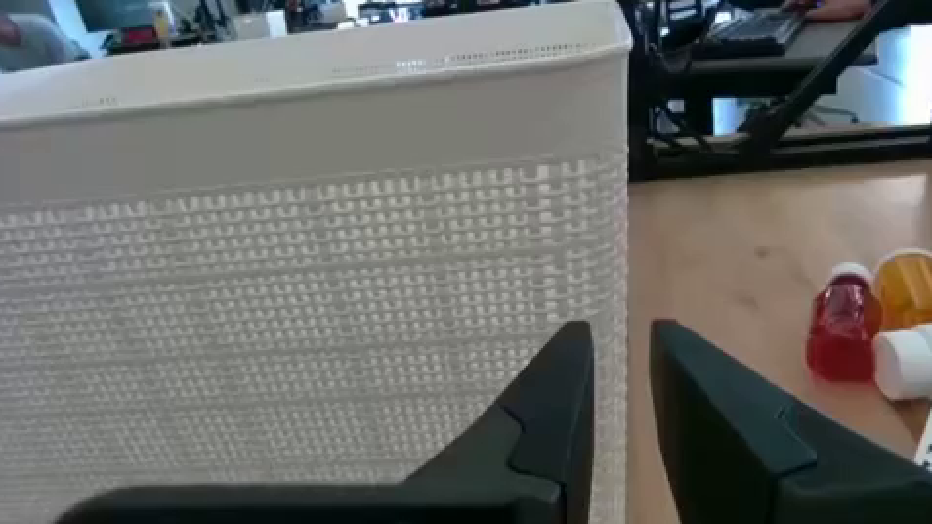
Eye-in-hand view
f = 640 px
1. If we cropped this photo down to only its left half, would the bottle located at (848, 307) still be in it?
no
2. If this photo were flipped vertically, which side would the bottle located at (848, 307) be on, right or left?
right
